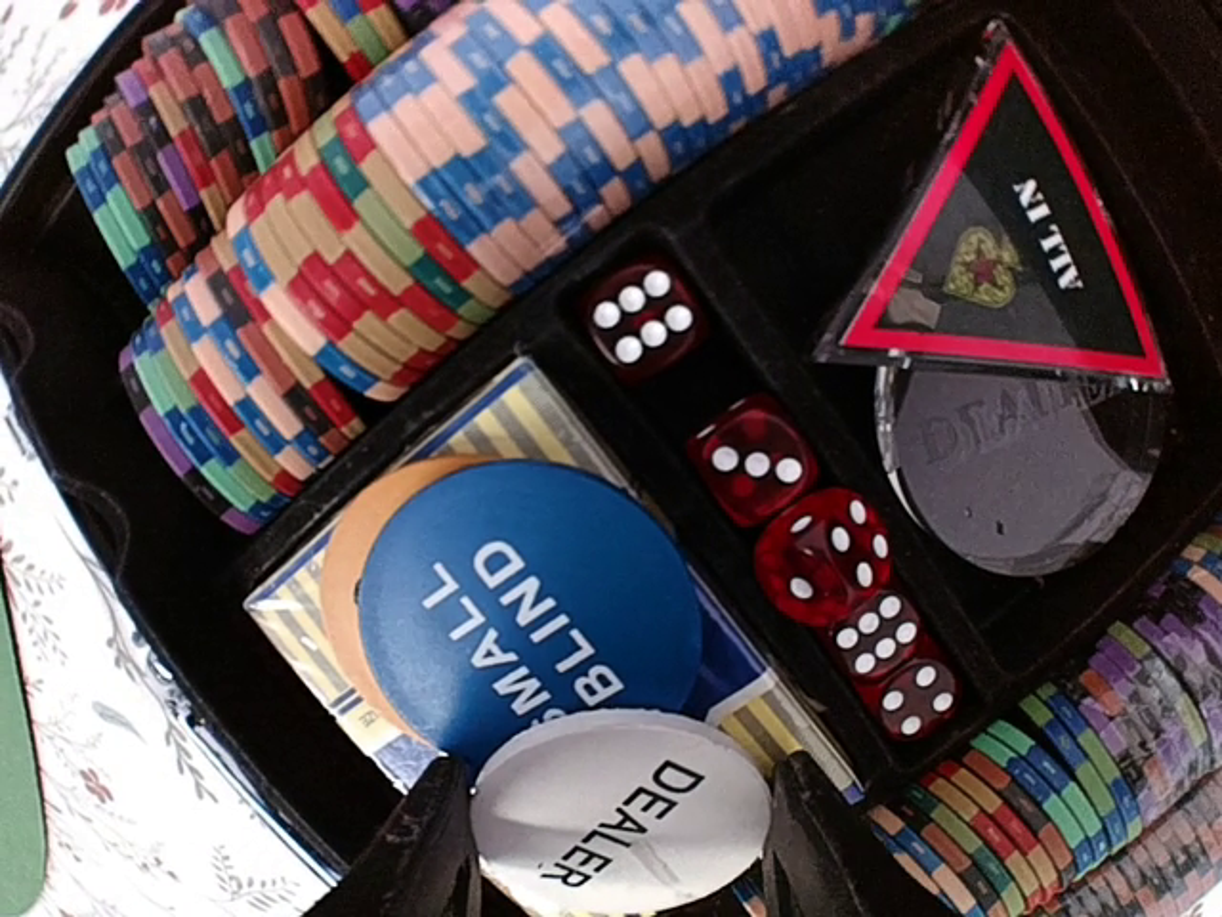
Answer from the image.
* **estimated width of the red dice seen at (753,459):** 15 mm.
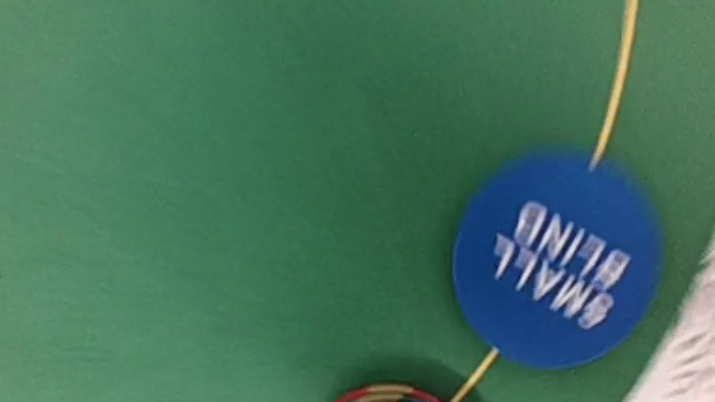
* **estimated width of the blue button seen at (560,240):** 50 mm.
